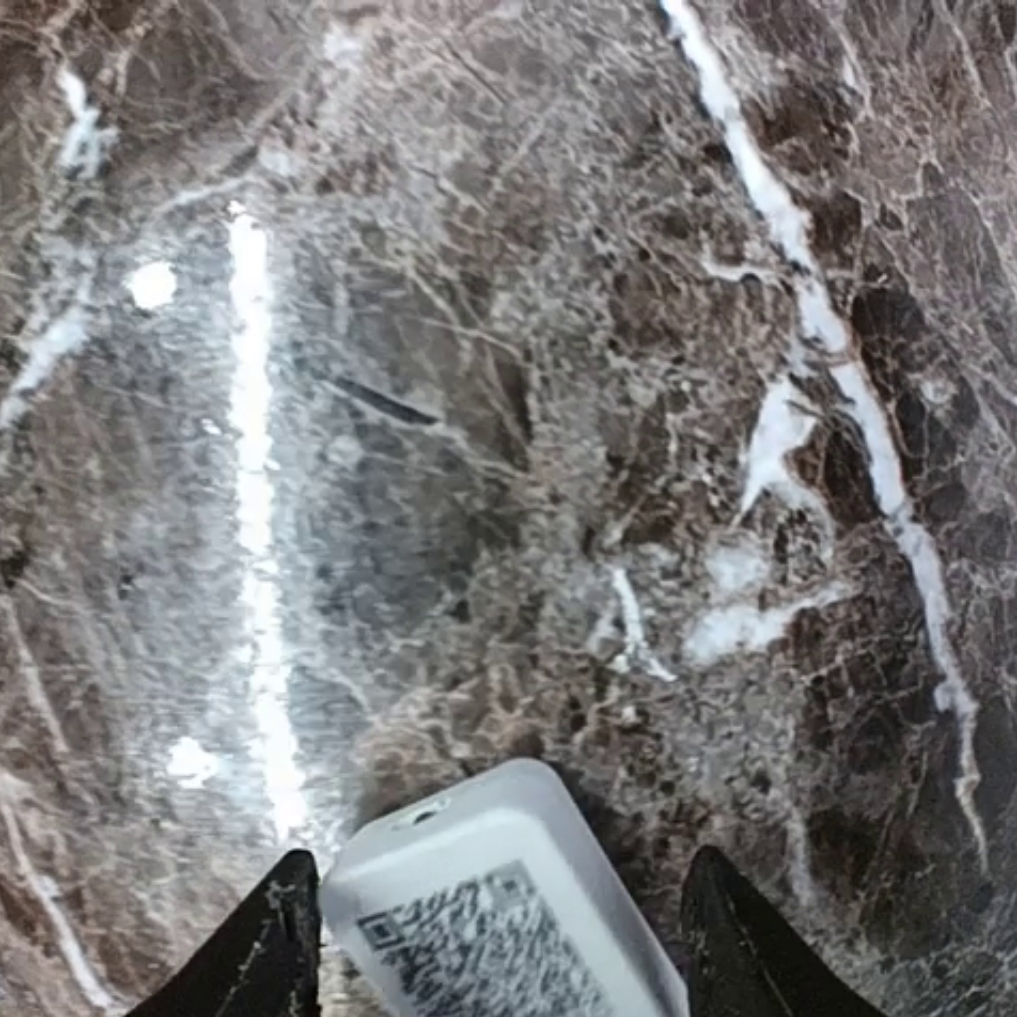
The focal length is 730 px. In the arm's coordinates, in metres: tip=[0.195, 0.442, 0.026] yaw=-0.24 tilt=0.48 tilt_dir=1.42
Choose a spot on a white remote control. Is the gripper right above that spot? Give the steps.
White remote control: at (479, 906)
Spot straight below the gripper: (502, 885)
Error right in the image ~ -0.003 m
Error up in the image ~ 0.002 m
Image right, in the arm's axes = (cos(yaw), sin(yaw)) = (cos(-0.24), sin(-0.24)) = (0.971, -0.238)
Image up, in the arm's axes = (-sin(yaw), cos(yaw)) = (0.238, 0.971)
Move = error right * image right + error up * image up = -0.003 * (0.971, -0.238) + 0.002 * (0.238, 0.971) = (-0.002, 0.003) m
Target = tip + move = (0.195, 0.442) + (-0.002, 0.003) = (0.193, 0.445) m
Distance to move = sqrt((-0.002)**2 + 0.003**2) = 0.004 m
Lined up (within 0.02 m)? 0.004 < 0.02, so yes
